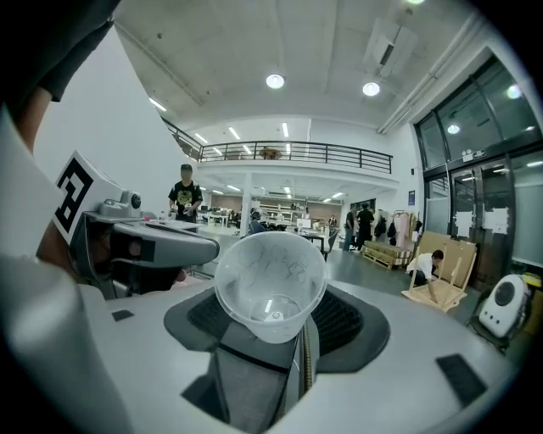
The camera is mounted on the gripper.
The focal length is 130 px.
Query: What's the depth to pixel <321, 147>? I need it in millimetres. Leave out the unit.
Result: 4152
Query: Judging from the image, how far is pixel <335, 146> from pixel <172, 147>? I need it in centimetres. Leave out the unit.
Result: 474.6
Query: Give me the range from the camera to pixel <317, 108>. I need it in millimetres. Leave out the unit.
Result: 3860
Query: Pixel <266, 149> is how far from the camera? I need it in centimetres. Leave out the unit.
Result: 451.4
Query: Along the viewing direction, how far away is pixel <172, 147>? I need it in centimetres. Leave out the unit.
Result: 213.0
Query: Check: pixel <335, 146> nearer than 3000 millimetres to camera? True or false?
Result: false
